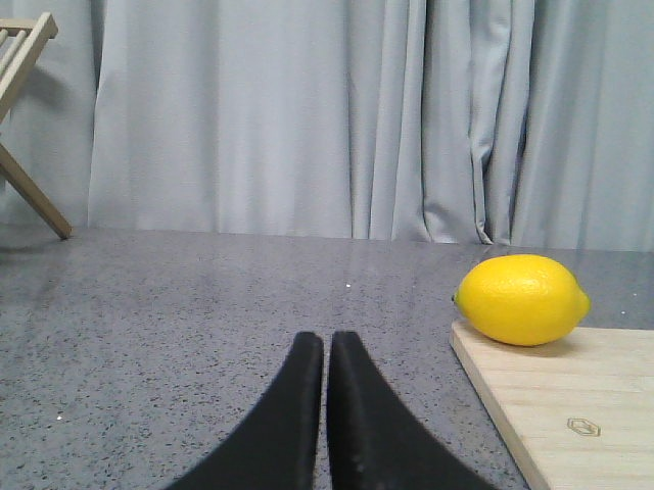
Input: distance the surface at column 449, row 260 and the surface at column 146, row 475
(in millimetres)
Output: ~469 mm
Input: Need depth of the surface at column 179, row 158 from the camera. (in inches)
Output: ~27.5 in
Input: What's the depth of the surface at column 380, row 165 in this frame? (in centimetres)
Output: ~70.5 cm
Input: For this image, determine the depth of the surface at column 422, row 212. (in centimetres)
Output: ~73.5 cm
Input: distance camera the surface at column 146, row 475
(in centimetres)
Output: ~25.5 cm
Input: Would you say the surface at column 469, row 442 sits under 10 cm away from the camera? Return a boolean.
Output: false
